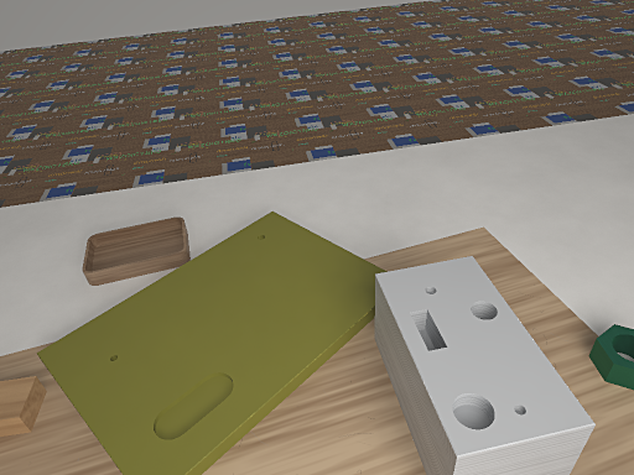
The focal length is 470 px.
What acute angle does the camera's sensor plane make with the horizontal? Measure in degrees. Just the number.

53

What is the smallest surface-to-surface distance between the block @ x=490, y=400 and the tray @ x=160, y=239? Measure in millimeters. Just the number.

172

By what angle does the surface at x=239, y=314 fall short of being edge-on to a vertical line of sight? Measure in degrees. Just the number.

90

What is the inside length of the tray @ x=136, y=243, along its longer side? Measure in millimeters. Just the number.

78

